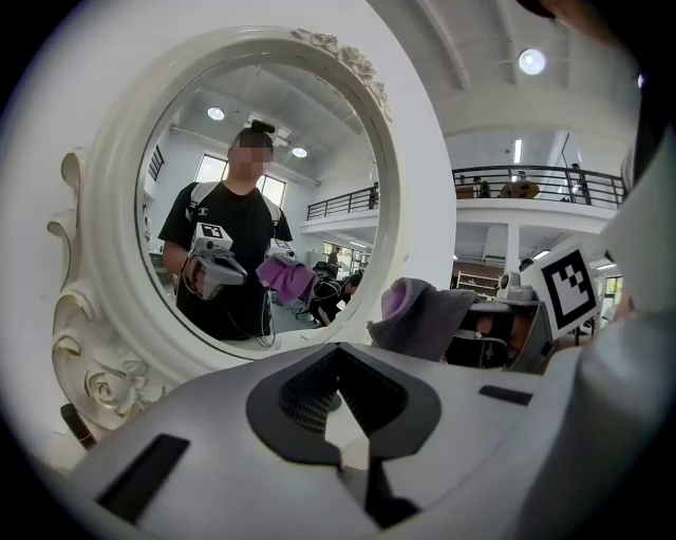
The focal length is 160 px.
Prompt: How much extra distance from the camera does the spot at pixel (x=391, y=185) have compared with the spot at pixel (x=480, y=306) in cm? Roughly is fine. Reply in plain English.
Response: It's 26cm deeper.

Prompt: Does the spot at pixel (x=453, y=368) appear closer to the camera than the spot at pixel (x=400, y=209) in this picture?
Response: Yes.

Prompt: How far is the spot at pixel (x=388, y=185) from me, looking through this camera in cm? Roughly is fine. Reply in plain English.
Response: Approximately 38cm.

